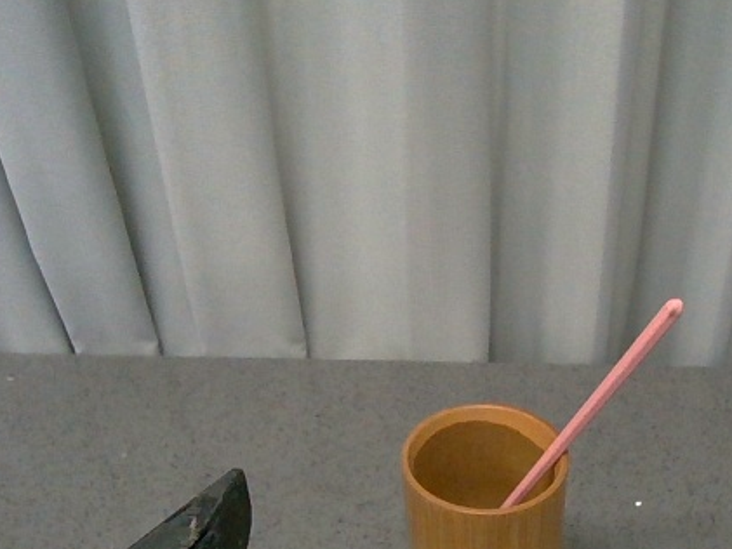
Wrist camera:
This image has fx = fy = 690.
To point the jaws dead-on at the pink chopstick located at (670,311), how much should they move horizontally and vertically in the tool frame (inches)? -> Shift 3.1 inches right and 2.8 inches down.
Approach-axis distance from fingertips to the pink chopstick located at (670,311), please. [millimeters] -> 186 millimeters forward.
